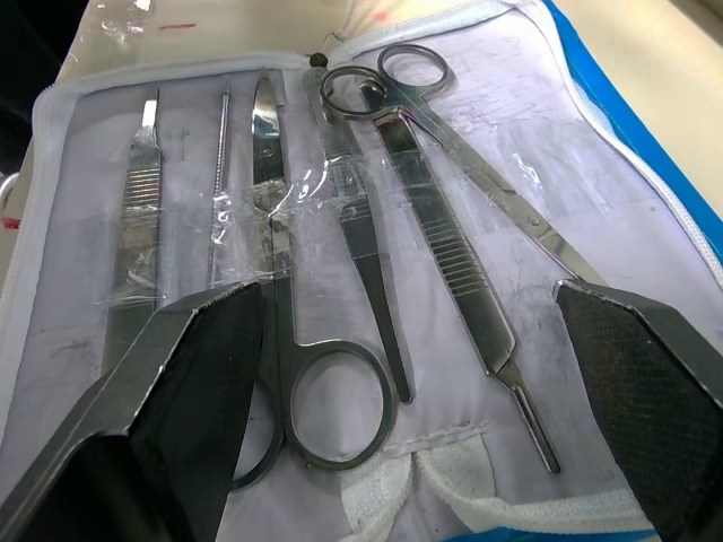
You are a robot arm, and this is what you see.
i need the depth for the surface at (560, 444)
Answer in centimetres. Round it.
8 cm
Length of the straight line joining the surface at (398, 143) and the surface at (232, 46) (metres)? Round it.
0.08 m
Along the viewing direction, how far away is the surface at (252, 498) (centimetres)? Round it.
8 cm
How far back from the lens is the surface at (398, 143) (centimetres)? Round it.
13 cm
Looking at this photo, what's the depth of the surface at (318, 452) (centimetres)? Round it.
9 cm
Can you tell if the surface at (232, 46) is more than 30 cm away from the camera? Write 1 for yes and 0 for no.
0
